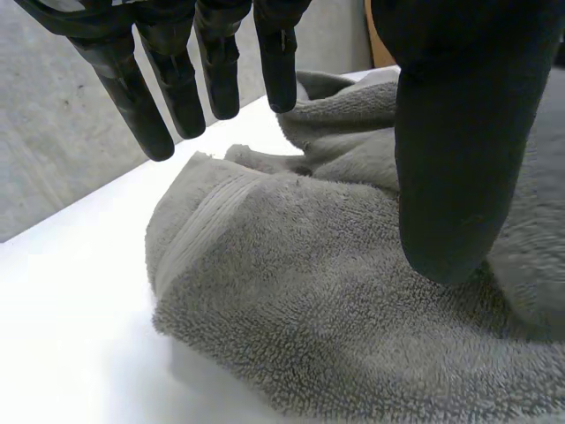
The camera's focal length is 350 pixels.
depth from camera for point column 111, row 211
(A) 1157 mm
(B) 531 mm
(B) 531 mm
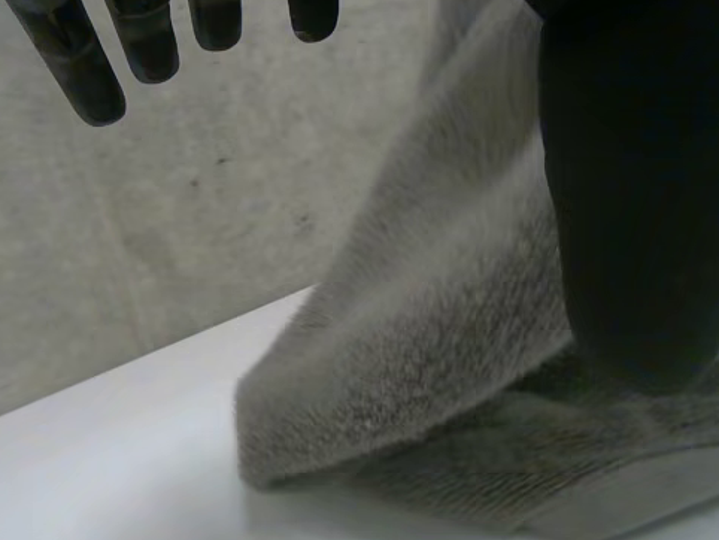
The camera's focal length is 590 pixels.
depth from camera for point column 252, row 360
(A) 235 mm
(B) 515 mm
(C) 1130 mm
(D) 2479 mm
(B) 515 mm
